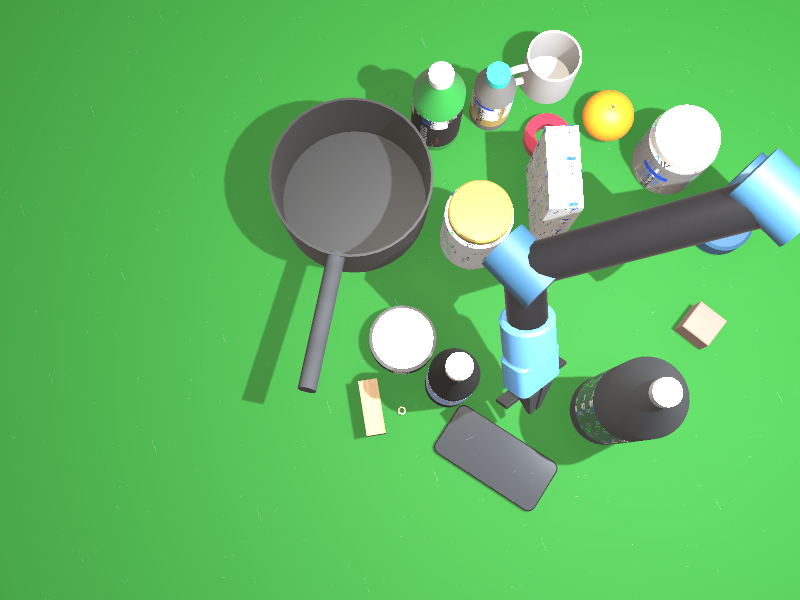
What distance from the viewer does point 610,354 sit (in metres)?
1.335

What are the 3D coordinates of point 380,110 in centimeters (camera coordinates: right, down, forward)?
(-2.4, -23.6, 128.5)

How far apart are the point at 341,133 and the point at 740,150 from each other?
0.534 m

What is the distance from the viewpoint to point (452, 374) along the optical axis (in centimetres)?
109.7

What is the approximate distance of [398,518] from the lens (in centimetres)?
129.9

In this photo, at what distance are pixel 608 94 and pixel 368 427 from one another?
526 mm

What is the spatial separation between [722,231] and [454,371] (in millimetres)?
316

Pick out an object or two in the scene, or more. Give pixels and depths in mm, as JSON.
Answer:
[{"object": "can", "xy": [402, 339], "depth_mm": 1301}, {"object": "jar", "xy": [475, 223], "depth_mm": 1206}]

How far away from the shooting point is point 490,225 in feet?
3.956

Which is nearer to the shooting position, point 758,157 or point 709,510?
point 758,157

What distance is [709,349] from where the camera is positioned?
133.7 cm

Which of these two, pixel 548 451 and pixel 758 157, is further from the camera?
pixel 548 451

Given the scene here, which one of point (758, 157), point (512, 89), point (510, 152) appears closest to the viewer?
point (758, 157)

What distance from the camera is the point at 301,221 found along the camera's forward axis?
1.356 m

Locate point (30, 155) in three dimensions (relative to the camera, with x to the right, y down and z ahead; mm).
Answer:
(-491, -192, 1373)

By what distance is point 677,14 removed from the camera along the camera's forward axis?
4.632ft

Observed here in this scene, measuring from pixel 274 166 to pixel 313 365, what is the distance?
259 millimetres

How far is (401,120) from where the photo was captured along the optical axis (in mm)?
1277
